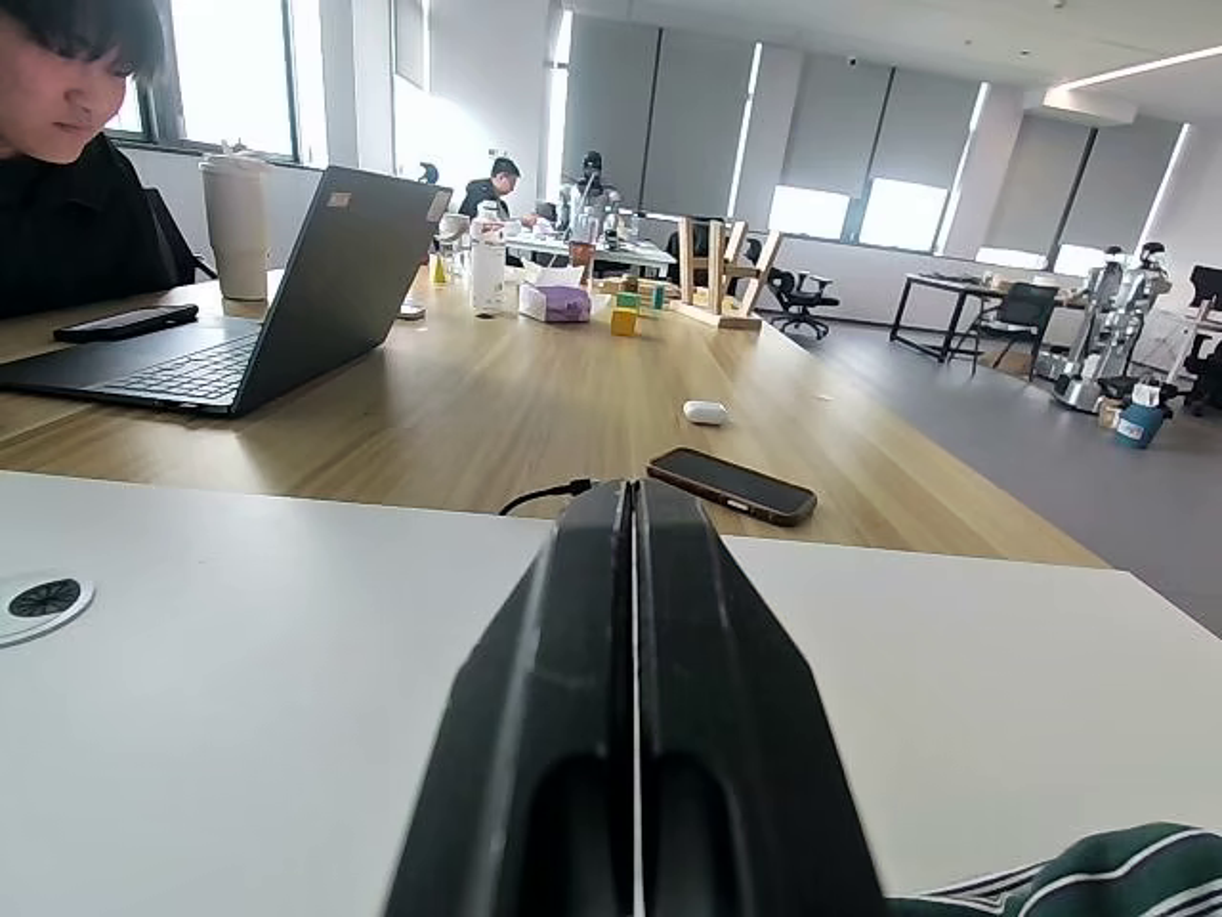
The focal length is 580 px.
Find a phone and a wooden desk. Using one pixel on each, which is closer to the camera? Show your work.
Phone: pixel (730, 488), depth ≈ 52.9 cm
Wooden desk: pixel (480, 409), depth ≈ 66.0 cm
Comparison: 52.9 < 66.0
Closer: phone
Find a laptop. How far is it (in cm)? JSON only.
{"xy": [289, 287], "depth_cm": 49.9}
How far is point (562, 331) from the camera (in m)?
1.211
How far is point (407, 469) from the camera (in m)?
0.491
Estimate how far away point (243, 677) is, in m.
0.260
